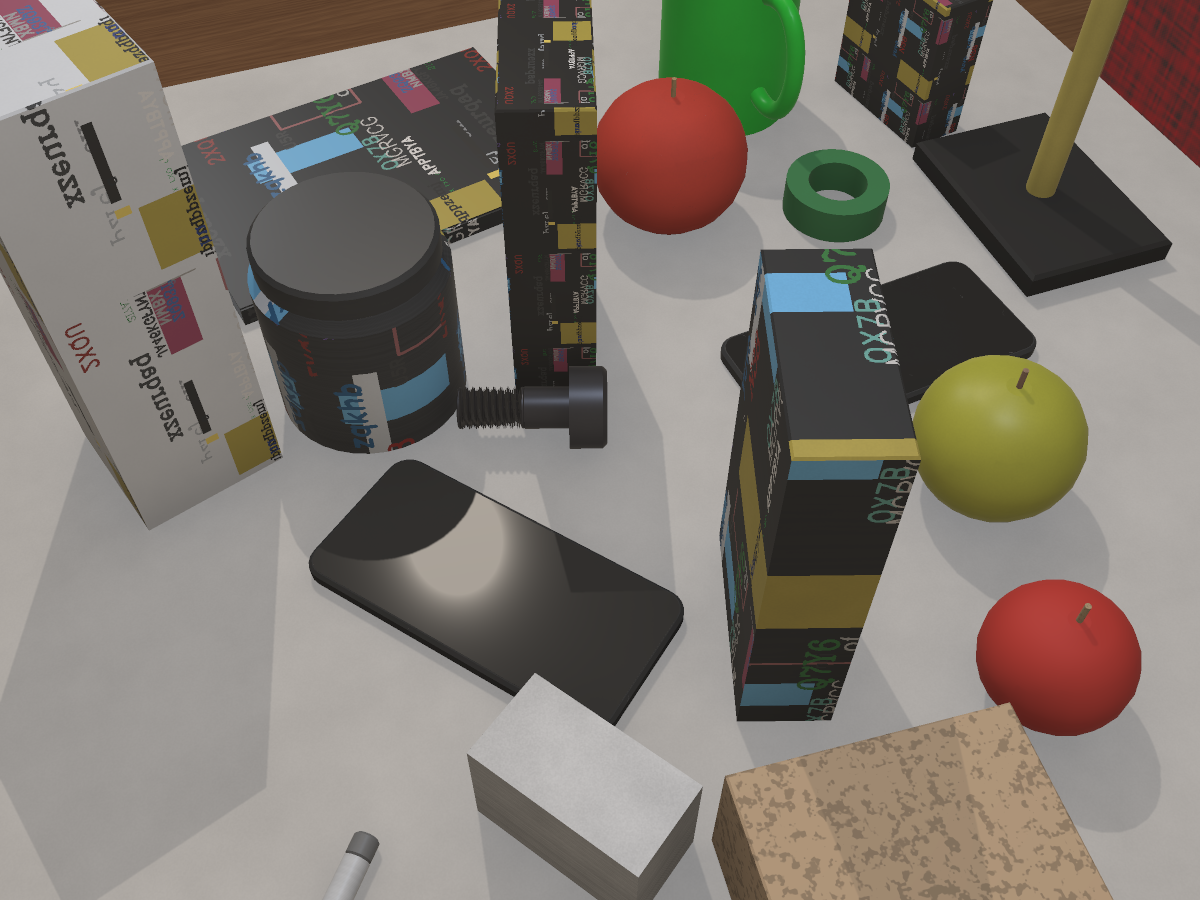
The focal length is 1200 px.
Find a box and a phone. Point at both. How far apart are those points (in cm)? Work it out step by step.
Box: pixel (548, 184), depth ≈ 47.6 cm
Phone: pixel (497, 590), depth ≈ 50.4 cm
Gap across the image ≈ 16.5 cm
Depth gap = 50.4 − 47.6 = 2.8 cm
Total distance = √(gap across the image² + depth gap²) = √(16.5² + 2.8²) = 16.7 cm
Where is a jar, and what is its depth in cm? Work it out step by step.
Location: (358, 310)
Edge pixels: (321, 176), (404, 446)
Size in pixels = √((404 − 321)² + (446 − 176)²) = 282 px
True size ≈ 12.4 cm
Distance = focal length × true size ÷ size in pixels = 1200 × 12.4 ÷ 282 = 52.8 cm
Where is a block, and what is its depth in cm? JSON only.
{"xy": [583, 794], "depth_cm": 40.5}
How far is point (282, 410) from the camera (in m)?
0.576
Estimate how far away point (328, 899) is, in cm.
42.3
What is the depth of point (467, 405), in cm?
54.5
